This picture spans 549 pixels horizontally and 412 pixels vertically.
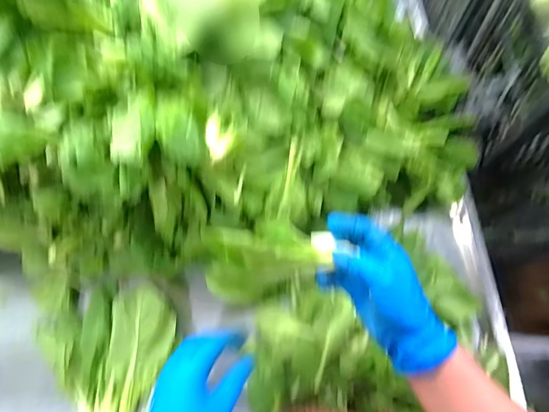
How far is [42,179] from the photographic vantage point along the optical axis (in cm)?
49.5

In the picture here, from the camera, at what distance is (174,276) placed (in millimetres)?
623

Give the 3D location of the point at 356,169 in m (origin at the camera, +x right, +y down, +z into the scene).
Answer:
(0.133, -0.060, 0.564)

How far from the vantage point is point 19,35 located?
16.21 inches

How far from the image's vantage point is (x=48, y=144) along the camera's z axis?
0.428 metres

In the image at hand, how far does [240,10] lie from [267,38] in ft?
0.164

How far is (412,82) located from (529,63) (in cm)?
18.9

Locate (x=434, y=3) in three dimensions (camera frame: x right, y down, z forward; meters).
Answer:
(0.426, -0.538, 0.925)

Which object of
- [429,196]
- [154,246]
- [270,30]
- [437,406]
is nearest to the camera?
[437,406]

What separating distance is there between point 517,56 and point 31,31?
0.748m

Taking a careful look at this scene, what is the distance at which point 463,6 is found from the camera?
76.5cm

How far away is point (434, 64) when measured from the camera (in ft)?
2.354

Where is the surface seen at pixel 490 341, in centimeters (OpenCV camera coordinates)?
(34.2, 21.4, 55.0)

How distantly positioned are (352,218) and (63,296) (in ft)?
1.613

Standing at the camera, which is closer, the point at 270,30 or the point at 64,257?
the point at 270,30

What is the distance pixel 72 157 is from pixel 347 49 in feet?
1.490

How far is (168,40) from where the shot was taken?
440 millimetres

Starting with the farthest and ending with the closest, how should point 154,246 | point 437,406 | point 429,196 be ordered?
1. point 429,196
2. point 154,246
3. point 437,406

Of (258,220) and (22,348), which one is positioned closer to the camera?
(258,220)

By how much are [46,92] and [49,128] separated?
0.045 m

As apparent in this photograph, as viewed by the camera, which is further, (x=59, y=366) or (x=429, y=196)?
(x=429, y=196)

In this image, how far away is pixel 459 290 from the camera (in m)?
0.558

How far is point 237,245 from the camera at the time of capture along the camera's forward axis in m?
0.332
